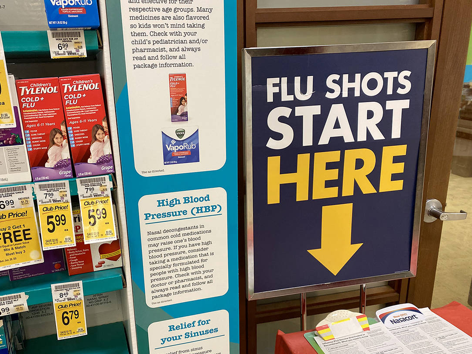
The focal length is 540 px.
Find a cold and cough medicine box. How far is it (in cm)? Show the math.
Location: (5, 150)
Edges: (3, 183), (11, 74)
Apparent span = √((11 - 3)² + (183 - 74)²) = 109 px
Real span ≈ 14.4 cm
Distance = focal length · real span / apparent span = 540 · 14.4 / 109 = 71.3 cm
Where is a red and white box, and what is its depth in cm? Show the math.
Location: (44, 128)
Edges: (35, 79), (53, 179)
Apparent span = √((53 - 35)² + (179 - 79)²) = 102 px
Real span ≈ 13.3 cm
Distance = focal length · real span / apparent span = 540 · 13.3 / 102 = 70.4 cm
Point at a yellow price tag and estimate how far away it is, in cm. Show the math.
Location: (11, 238)
Edges: (1, 211), (21, 265)
Apparent span = √((21 - 1)² + (265 - 211)²) = 58 px
Real span ≈ 7.8 cm
Distance = focal length · real span / apparent span = 540 · 7.8 / 58 = 72.6 cm
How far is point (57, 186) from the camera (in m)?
0.71
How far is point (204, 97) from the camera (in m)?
0.75
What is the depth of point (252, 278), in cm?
91.5
